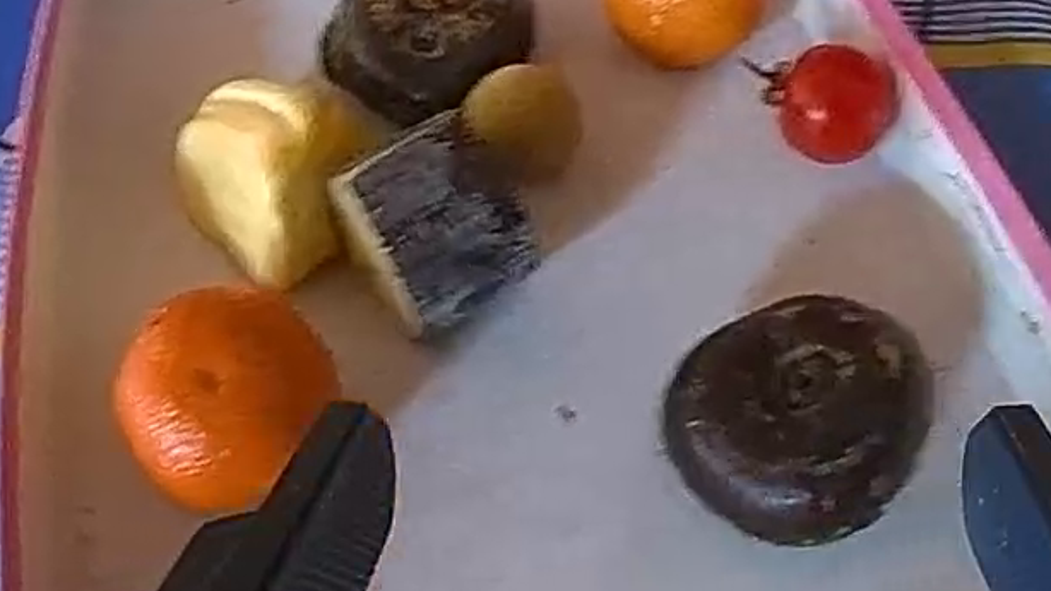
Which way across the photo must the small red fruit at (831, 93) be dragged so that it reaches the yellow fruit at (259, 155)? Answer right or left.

left

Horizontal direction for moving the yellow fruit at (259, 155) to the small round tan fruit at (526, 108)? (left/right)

right

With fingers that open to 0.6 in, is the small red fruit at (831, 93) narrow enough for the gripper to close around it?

no

